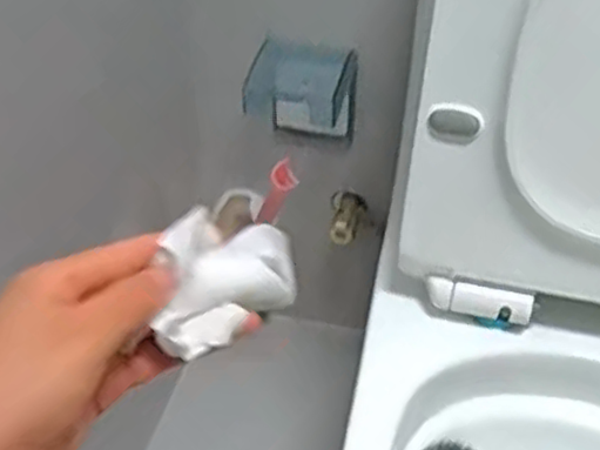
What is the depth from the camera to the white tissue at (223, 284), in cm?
36.6
